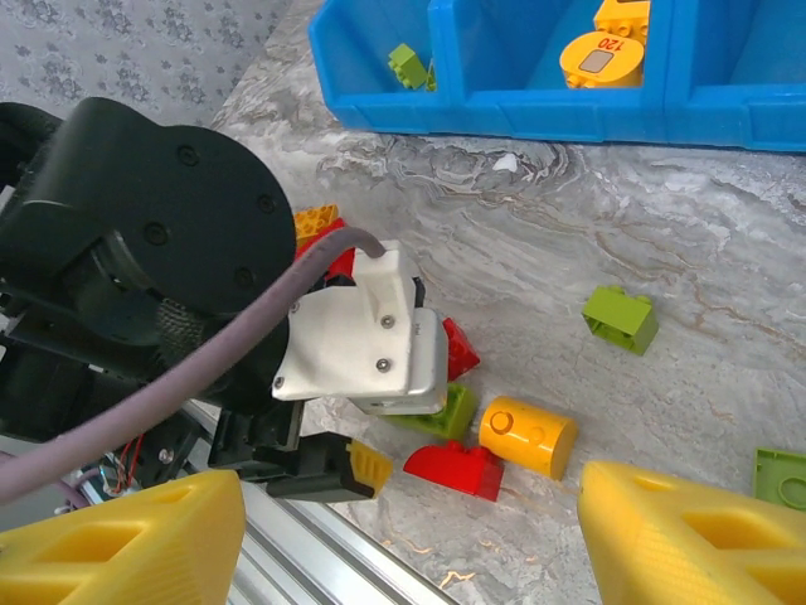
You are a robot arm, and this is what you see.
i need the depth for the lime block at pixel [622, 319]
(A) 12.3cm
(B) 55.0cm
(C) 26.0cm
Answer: C
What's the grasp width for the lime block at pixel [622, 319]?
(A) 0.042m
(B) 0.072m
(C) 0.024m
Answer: A
